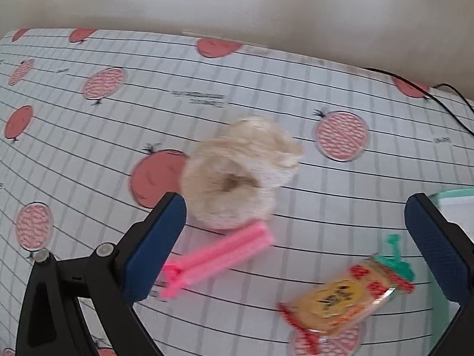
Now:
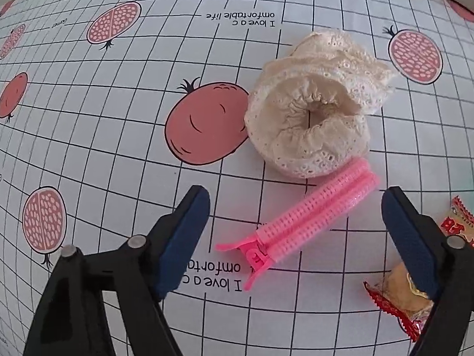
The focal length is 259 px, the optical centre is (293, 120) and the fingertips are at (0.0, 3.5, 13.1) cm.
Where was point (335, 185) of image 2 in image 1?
[235, 237]
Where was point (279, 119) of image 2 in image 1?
[206, 184]
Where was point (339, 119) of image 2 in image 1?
[244, 189]
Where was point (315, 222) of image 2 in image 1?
[220, 260]
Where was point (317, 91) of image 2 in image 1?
[231, 167]
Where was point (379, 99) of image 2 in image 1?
[278, 176]
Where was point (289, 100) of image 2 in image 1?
[213, 171]
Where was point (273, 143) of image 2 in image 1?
[198, 200]
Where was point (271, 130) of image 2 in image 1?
[198, 191]
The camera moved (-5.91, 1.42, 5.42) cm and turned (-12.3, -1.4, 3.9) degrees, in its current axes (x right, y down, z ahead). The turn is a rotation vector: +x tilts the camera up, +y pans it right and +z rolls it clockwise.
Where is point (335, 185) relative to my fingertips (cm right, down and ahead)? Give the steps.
Same point in image 1: (235, 237)
Lens distortion: too large to triangulate
Depth ≈ 14.3 cm
Right of the camera = (x − centre x) × depth ÷ focal length = (335 − 293) × 14.3 ÷ 259 = 2.3 cm
Down from the camera = (y − centre y) × depth ÷ focal length = (185 − 120) × 14.3 ÷ 259 = 3.6 cm
From the fingertips = (right, down, depth) − fingertips = (2.3, 3.6, 14.3) − (0.0, 3.5, 13.1) = (2.3, 0.1, 1.2) cm
Between the fingers? maybe
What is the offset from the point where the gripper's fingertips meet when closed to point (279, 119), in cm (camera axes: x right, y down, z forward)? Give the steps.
Same point in image 1: (206, 184)
Lens distortion: too large to triangulate
Depth ≈ 16.0 cm
Right of the camera = (x − centre x) × depth ÷ focal length = (279 − 293) × 16.0 ÷ 259 = -0.9 cm
Down from the camera = (y − centre y) × depth ÷ focal length = (119 − 120) × 16.0 ÷ 259 = -0.1 cm
From the fingertips = (right, down, depth) − fingertips = (-0.9, -0.1, 16.0) − (0.0, 3.5, 13.1) = (-0.9, -3.6, 2.9) cm
Between the fingers? no
